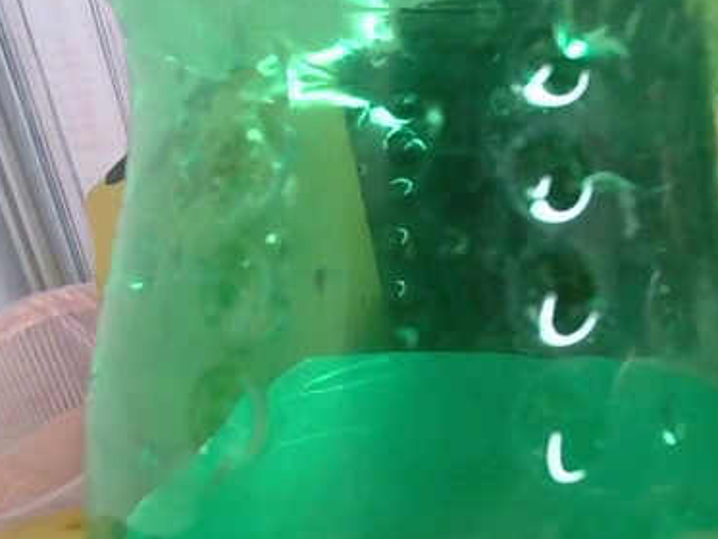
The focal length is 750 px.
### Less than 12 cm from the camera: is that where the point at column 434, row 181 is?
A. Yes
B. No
A

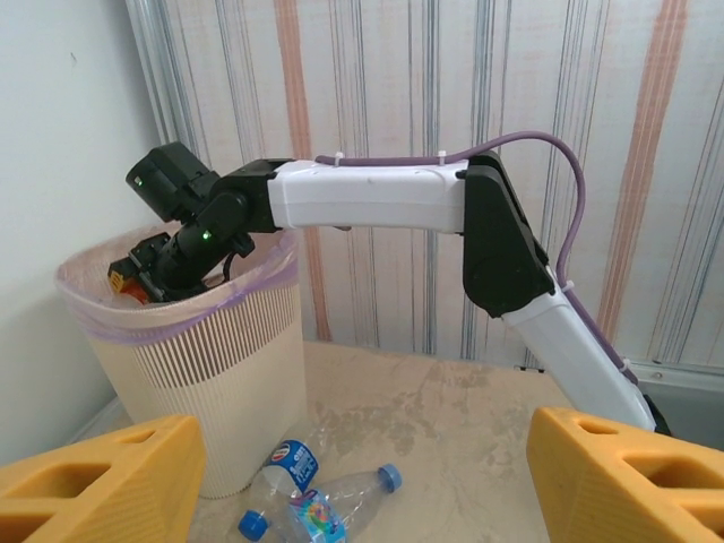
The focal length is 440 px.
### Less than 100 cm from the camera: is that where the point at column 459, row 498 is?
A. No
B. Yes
B

